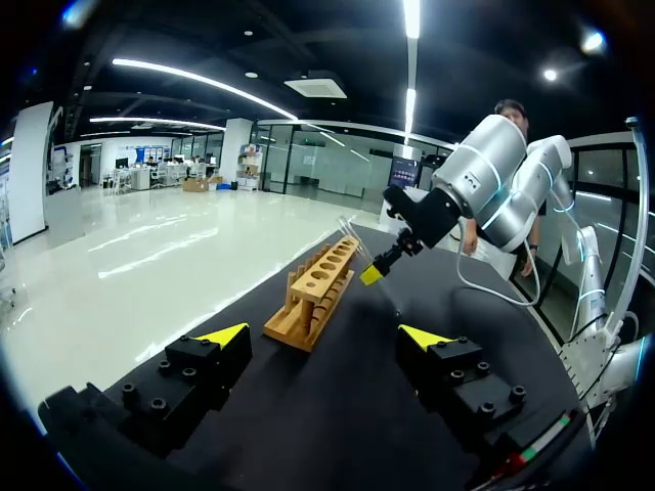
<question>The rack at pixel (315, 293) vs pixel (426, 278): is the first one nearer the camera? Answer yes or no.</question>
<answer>Yes</answer>
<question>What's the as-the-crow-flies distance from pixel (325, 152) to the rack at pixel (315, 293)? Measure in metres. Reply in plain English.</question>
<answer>It comes to 6.28 m.</answer>
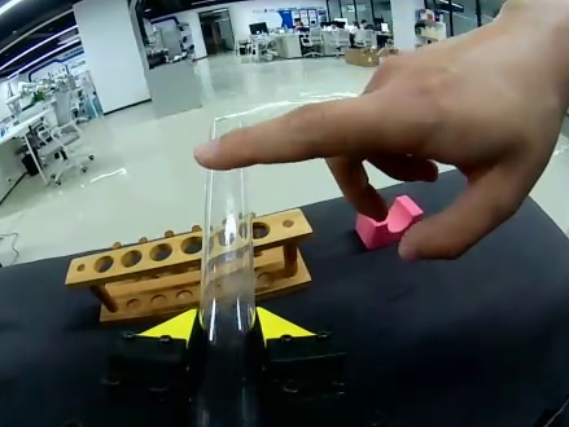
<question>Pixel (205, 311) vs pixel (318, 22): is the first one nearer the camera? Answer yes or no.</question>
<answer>Yes</answer>
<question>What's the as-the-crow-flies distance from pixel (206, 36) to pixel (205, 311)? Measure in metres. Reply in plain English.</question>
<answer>It comes to 7.05 m.</answer>
